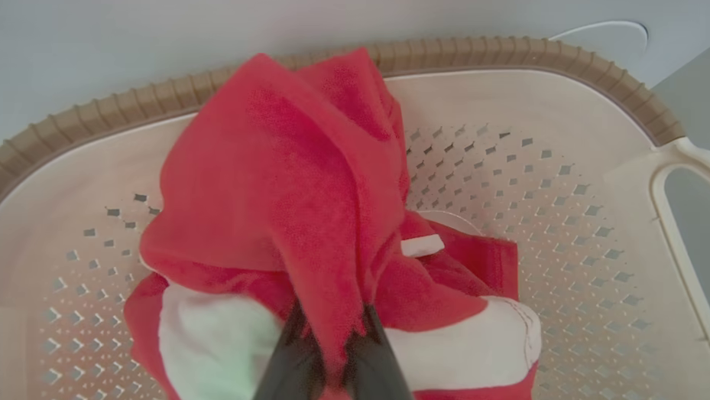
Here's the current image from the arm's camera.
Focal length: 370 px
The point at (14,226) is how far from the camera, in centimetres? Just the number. 13.6
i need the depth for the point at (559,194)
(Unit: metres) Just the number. 0.220
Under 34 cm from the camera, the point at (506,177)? yes
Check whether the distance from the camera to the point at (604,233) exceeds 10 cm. yes
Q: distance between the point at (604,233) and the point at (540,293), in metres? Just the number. 0.060
